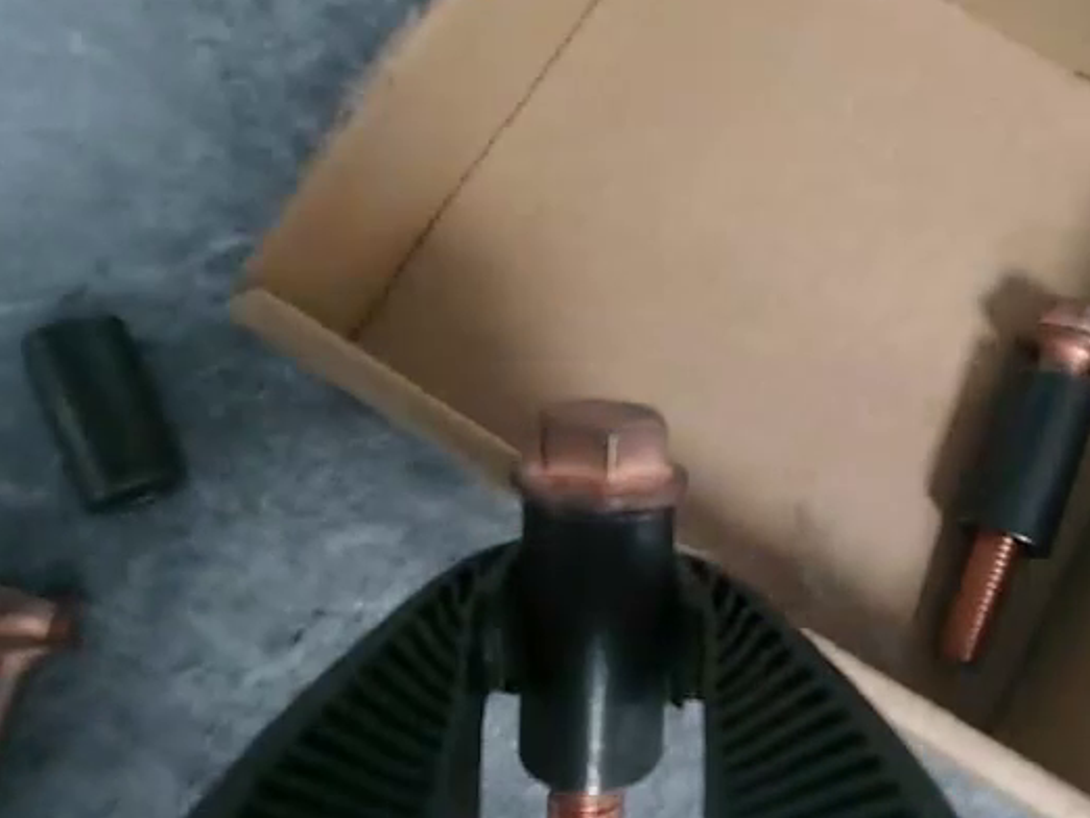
estimated 3D distance, the cardboard box at (748, 251) to the loose sleeve at (101, 412): 13.7 cm
the loose sleeve long side: 4.0 cm
the cardboard box depth value: 21.5 cm
